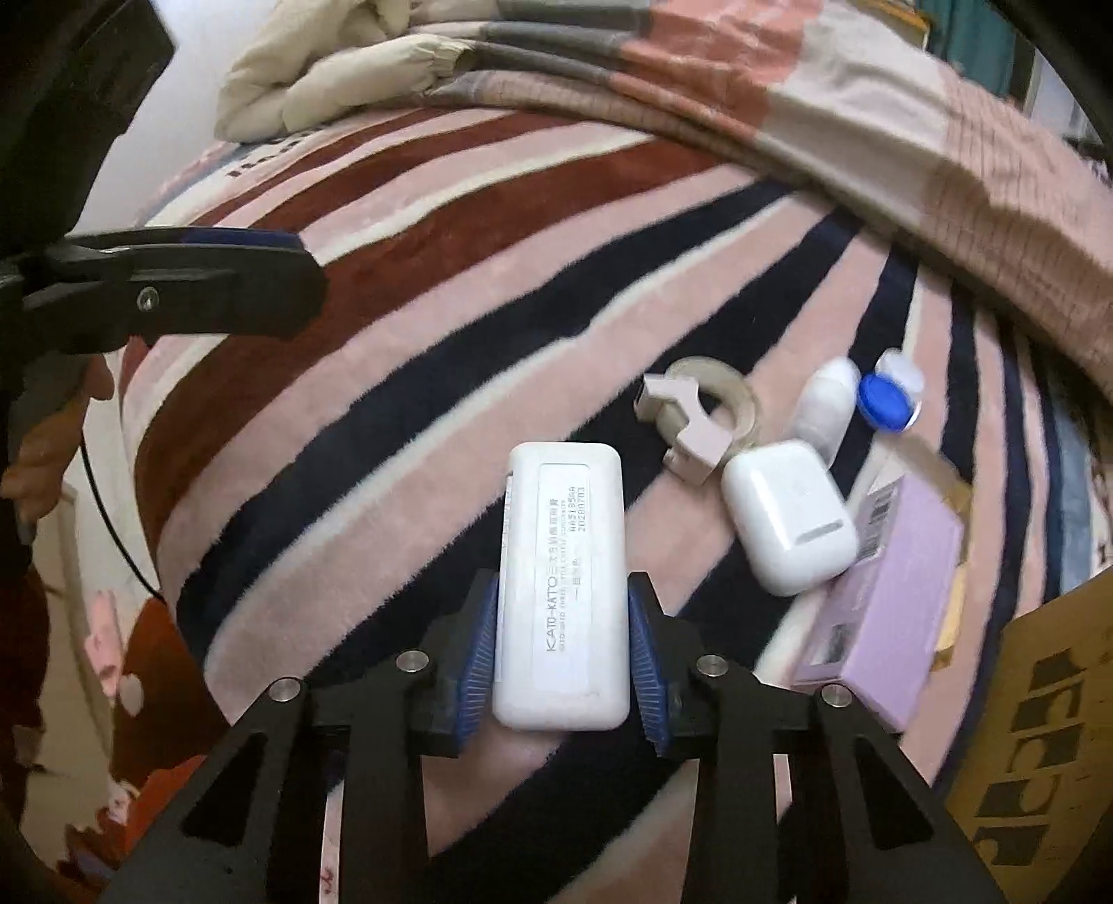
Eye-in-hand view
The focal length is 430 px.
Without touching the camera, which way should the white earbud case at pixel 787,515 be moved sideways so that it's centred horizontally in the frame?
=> left
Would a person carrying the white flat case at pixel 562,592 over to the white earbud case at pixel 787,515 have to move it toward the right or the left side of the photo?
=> right
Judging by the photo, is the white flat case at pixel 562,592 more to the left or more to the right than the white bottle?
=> left
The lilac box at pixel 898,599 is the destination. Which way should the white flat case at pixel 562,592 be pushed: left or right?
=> right
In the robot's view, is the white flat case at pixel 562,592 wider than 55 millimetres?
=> nope
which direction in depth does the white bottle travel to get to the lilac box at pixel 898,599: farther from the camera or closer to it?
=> closer
